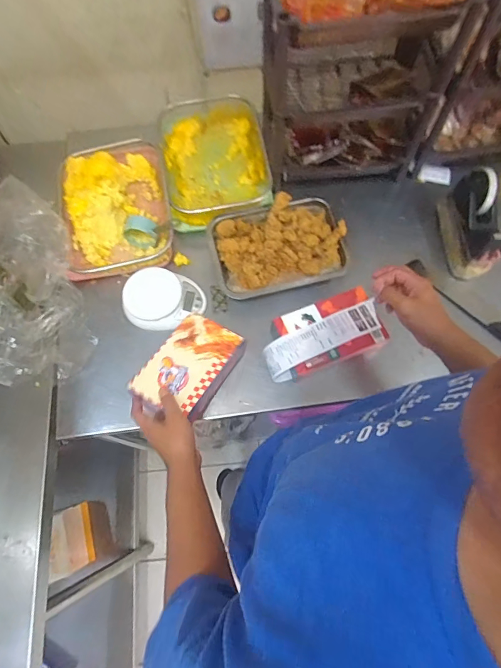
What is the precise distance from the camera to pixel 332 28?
0.530 metres

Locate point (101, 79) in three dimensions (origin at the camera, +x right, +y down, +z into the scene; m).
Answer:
(-0.401, -0.685, 1.077)

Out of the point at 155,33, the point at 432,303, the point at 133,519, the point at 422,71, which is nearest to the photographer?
the point at 432,303

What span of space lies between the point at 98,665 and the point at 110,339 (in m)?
1.109

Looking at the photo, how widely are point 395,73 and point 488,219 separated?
0.304 meters

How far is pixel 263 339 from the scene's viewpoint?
73.8cm

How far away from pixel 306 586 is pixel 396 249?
0.731 meters

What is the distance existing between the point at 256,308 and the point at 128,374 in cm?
26.9

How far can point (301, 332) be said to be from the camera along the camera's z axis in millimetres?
664

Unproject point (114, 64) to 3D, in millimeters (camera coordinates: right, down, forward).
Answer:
(-356, -704, 1044)

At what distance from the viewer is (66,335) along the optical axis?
721 millimetres

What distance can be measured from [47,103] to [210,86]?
0.458m

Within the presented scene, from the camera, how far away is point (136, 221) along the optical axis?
73.1 cm

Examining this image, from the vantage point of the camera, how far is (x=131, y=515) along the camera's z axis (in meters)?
1.358

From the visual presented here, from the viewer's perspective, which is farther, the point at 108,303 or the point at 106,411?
the point at 108,303

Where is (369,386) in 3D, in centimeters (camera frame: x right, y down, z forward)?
(21.6, 9.5, 69.3)

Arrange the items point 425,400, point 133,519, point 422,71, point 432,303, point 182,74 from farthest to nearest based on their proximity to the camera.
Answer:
point 133,519 → point 182,74 → point 422,71 → point 432,303 → point 425,400

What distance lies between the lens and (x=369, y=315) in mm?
676

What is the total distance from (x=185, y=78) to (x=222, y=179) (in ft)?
1.511

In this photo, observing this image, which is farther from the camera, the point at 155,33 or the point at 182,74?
the point at 182,74

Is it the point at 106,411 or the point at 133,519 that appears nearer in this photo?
the point at 106,411

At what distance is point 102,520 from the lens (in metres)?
1.268

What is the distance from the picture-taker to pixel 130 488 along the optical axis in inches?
55.47
